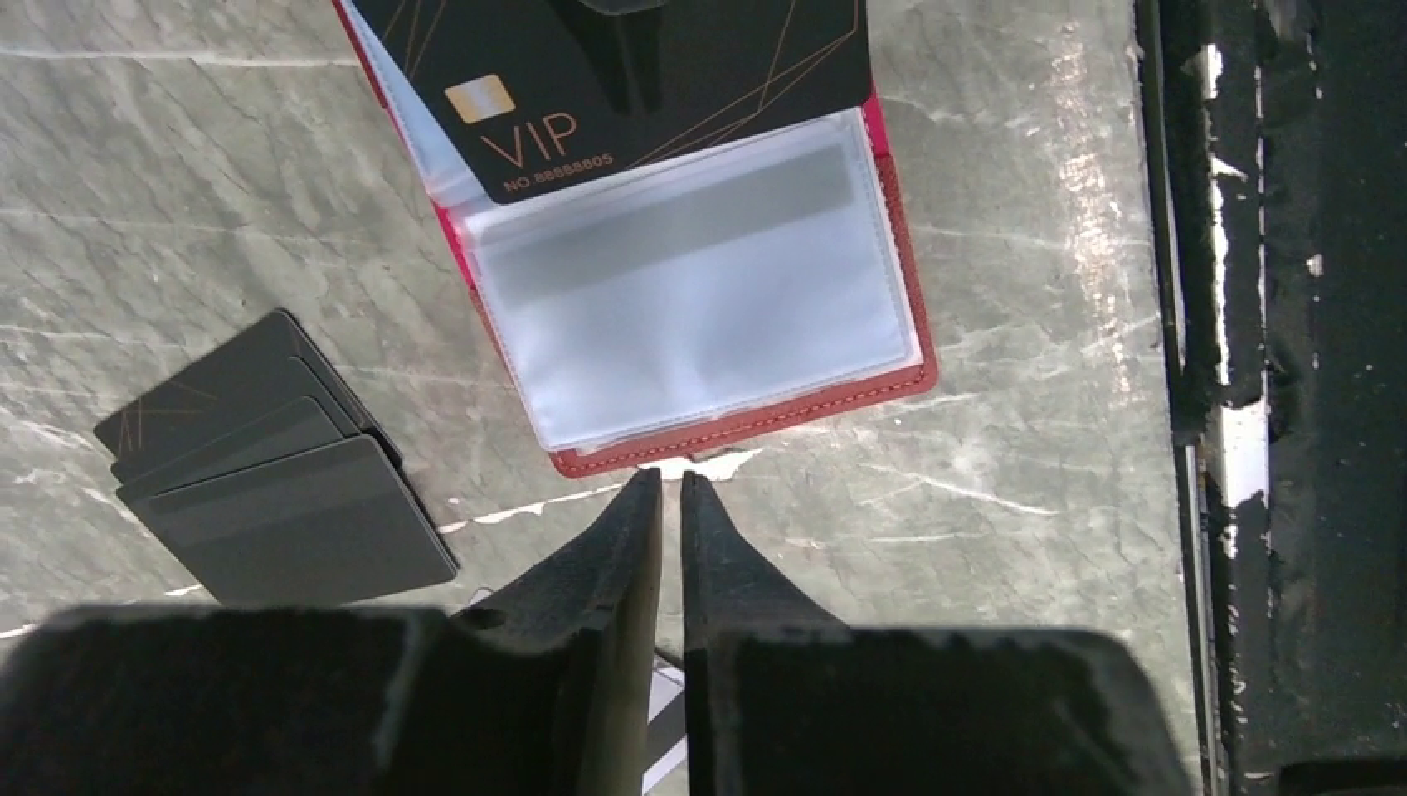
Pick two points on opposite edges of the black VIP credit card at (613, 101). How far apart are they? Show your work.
Actual span ≈ 8.8 cm
Edges: (423, 101), (863, 101)
Span in the image = 863 - 423 = 440 px
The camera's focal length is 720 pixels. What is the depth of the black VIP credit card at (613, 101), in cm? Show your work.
Distance from the camera = focal length · actual span / span in the image = 720 · 8.8 / 440 = 14.4 cm
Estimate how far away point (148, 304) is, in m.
0.195
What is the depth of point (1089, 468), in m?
0.185
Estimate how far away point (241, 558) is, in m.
0.229
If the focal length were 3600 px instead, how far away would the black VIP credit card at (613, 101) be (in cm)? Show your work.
Distance from the camera = focal length · actual span / span in the image = 3600 · 8.8 / 440 = 72.0 cm
